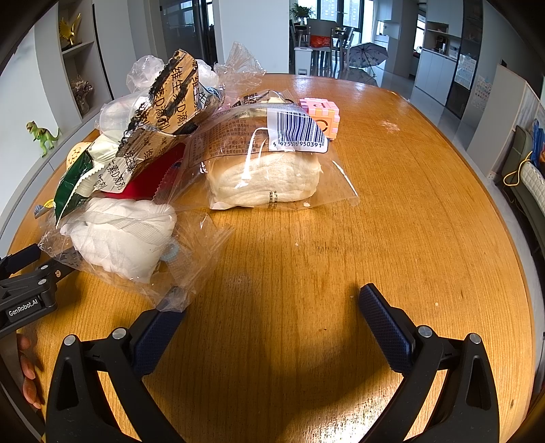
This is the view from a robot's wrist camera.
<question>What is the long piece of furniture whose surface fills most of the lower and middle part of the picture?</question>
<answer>It is a wooden table with a smooth, orange-brown top.</answer>
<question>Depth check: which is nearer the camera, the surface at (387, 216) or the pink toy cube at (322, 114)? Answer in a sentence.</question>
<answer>Measured from the camera, the closer of the surface at (387, 216) and the pink toy cube at (322, 114) is the surface at (387, 216).</answer>
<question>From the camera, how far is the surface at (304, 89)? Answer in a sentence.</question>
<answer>In camera coordinates, the surface at (304, 89) has a depth of 32 centimeters.</answer>
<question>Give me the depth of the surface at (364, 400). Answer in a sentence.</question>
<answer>The surface at (364, 400) appears at a camera distance of 7 centimeters.</answer>
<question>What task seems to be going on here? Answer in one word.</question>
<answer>Tidying</answer>
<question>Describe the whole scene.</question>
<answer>A black gripper reaches over a wooden table, with a pile of crumpled wrappers and clear plastic packages on the left side and most of the surface on the right left bare. Another robotic gripper is partly visible at the left edge. Behind the table is a bright indoor room with chairs, cabinets and windows.</answer>
